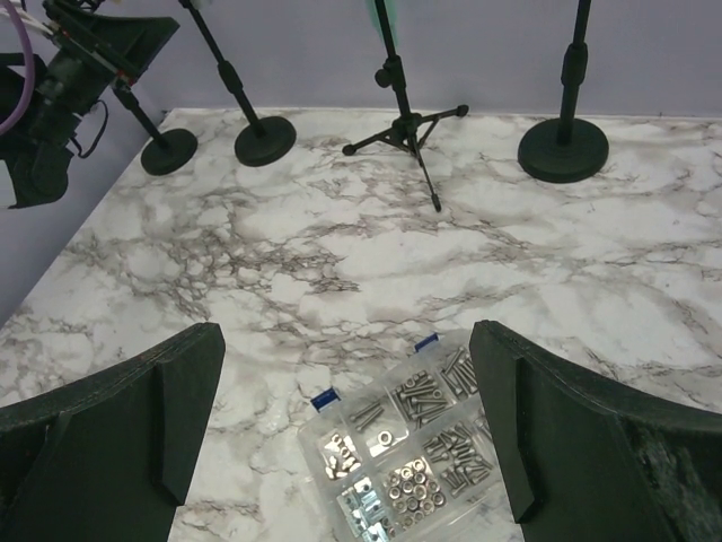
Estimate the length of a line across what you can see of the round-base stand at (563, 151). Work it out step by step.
Real size ≈ 10.8 cm
Edge pixels: (518, 151), (608, 151)
Size in the image = 608 − 518 = 90 px
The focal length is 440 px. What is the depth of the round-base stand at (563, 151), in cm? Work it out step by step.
Distance from the camera = focal length × real size ÷ size in the image = 440 × 10.8 ÷ 90 = 52.8 cm
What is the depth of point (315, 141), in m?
0.730
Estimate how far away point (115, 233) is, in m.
0.735
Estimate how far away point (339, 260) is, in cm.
58.3
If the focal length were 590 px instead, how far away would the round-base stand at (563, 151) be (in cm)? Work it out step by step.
Distance from the camera = focal length × real size ÷ size in the image = 590 × 10.8 ÷ 90 = 70.8 cm
